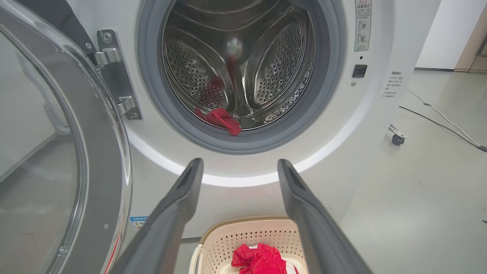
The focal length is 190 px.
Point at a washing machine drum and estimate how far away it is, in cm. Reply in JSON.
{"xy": [241, 58], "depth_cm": 62.2}
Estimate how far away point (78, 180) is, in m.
0.20
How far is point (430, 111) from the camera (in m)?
1.33
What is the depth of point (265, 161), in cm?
38.9
